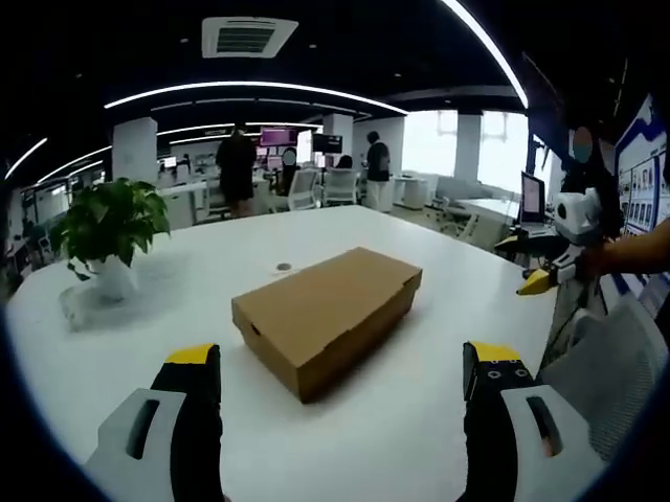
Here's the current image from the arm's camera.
please estimate depth for the large white table at (440, 261) Answer: It's roughly 641 millimeters from the lens.
How much farther from the camera is the surface at (173, 265) than the surface at (520, 313)? Answer: Estimated 148 millimeters.
Is it the case that the surface at (281, 433) lies farther from the camera than the surface at (347, 197)? (Y/N) Answer: N
Say whether the surface at (437, 420) sits closer to the lens than the surface at (503, 146) does. (Y/N) Answer: Y
Is the surface at (192, 91) more than 1400 millimeters from where the picture was taken? (Y/N) Answer: Y
